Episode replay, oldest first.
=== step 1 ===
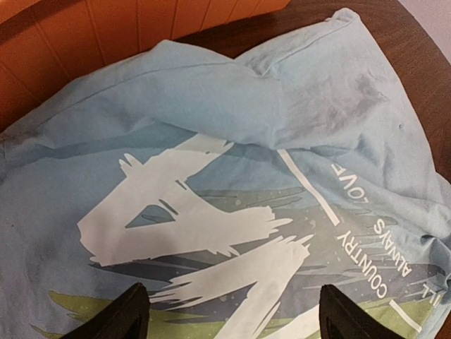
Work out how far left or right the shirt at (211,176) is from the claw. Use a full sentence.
The left/right gap between the gripper fingers and the shirt at (211,176) measures 1.4 centimeters left.
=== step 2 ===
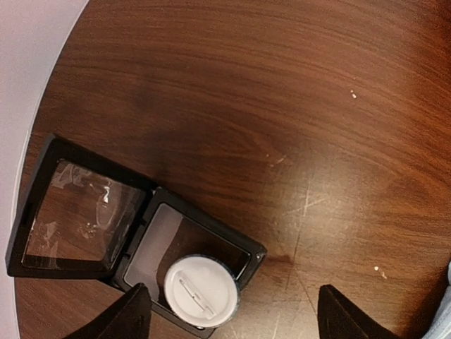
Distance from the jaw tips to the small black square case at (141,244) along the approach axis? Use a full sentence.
Only counting the approach direction, the small black square case at (141,244) is forward of the fingertip plane by 3.5 centimeters.
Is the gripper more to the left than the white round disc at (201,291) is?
No.
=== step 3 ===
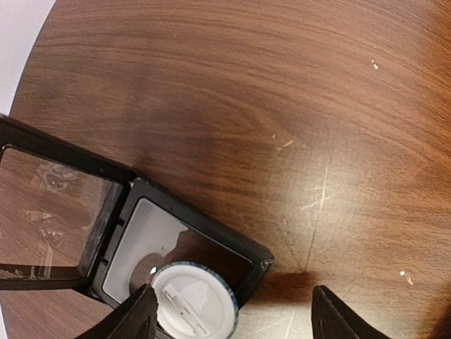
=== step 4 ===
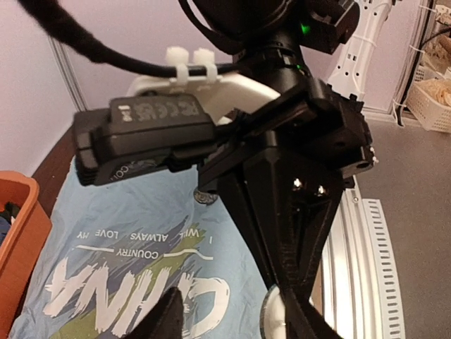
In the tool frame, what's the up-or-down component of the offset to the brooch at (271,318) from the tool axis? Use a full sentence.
For the arm to point straight at the brooch at (271,318), its up/down shift in the gripper's own frame is 1.7 centimeters down.
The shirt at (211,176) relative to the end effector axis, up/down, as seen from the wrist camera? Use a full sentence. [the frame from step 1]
In the wrist camera image, the vertical offset of the shirt at (211,176) from the gripper's pointing line is 2.7 centimeters up.
